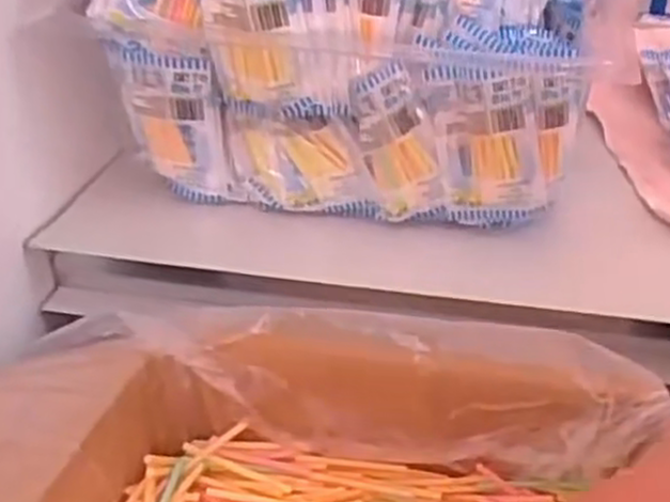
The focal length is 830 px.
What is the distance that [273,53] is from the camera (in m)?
0.483

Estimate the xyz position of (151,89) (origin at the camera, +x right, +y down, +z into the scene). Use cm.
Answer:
(-10.9, -9.8, 52.7)

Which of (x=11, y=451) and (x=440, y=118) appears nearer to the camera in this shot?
(x=11, y=451)

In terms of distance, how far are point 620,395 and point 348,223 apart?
0.758ft

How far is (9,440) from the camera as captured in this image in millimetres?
402

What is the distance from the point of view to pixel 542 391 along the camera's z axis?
15.52 inches

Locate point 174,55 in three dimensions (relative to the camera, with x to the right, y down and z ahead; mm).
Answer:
(-93, -117, 513)

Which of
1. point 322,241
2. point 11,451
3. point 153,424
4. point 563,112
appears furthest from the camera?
point 322,241

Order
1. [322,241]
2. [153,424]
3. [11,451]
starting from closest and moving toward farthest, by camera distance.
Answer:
[11,451] < [153,424] < [322,241]

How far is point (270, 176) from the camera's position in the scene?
55.5 centimetres

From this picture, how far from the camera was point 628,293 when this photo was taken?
1.562 feet

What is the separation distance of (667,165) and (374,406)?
325mm

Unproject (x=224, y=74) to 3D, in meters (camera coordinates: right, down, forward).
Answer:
(-0.065, -0.107, 0.518)

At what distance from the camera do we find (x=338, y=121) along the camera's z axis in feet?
1.737

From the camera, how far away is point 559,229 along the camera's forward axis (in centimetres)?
53.1

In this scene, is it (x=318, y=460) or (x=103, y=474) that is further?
(x=318, y=460)

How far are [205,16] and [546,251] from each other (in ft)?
0.814

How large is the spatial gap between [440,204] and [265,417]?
18.7 centimetres

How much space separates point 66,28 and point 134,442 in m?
0.243

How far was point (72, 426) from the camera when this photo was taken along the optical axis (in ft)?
1.291

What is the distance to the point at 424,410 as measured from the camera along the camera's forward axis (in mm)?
413

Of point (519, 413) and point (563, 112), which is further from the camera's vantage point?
point (563, 112)

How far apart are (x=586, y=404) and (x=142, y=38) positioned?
32.5cm
